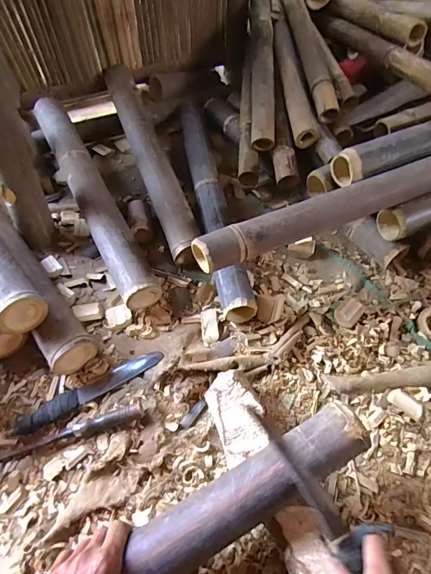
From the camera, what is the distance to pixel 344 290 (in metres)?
0.740

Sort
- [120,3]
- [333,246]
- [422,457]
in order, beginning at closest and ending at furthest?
[422,457] → [333,246] → [120,3]

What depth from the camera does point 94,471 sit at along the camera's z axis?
22.52 inches

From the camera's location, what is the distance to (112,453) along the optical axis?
585 millimetres

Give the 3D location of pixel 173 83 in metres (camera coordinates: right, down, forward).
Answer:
(-0.122, -0.584, 1.093)

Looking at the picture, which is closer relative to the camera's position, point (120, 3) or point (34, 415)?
point (34, 415)

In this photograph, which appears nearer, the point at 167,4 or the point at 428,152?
the point at 428,152

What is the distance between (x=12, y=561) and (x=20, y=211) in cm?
58.0

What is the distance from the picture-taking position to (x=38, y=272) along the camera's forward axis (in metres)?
0.715

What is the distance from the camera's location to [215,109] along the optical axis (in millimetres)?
1015

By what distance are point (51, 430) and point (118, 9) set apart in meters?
0.940

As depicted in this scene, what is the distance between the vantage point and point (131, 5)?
0.908 metres

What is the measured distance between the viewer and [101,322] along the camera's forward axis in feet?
2.377

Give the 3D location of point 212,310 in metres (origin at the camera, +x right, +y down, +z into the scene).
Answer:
(-0.006, 0.045, 0.724)

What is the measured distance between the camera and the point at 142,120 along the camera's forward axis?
912 millimetres

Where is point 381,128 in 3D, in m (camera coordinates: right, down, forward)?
(0.369, -0.352, 0.844)

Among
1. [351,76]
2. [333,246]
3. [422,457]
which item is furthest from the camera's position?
[351,76]

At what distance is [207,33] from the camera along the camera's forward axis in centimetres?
102.6

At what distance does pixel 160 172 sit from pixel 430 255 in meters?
0.581

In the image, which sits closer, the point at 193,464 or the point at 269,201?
the point at 193,464

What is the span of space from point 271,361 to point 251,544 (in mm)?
265

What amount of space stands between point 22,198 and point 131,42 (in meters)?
0.533

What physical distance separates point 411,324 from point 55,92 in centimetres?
101.1
